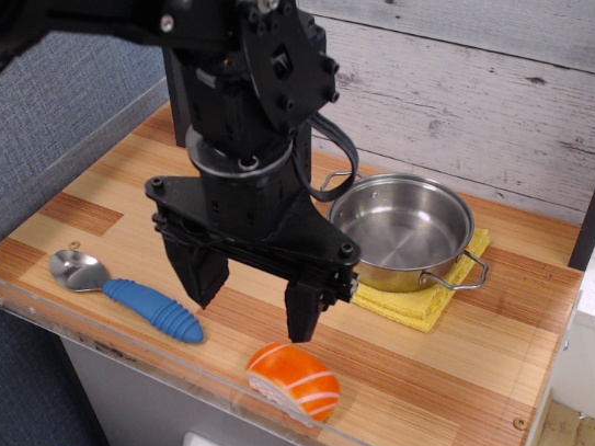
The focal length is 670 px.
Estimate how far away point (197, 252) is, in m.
0.31
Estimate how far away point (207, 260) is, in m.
0.32
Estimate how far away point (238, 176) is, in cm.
24.0
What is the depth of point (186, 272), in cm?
31.4
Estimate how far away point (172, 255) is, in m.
0.31
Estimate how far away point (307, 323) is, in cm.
29.9
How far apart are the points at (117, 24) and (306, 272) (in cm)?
14.0
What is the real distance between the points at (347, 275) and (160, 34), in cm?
13.7
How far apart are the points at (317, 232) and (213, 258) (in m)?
0.07
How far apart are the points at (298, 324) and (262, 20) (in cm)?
14.8
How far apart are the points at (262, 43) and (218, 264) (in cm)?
15.6
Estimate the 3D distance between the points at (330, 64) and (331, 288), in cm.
9.7
